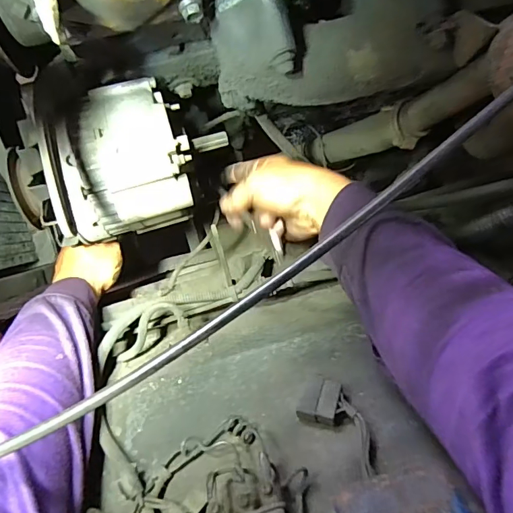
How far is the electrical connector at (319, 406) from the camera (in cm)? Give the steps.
Edges: (321, 378), (321, 427)
Physical size ≈ 3.6 cm
Apparent size = 427 - 378 = 49 px
Focal length ≈ 440 px
Distance from the camera = focal length * physical size / apparent size = 440 * 3.6 / 49 = 32.3 cm
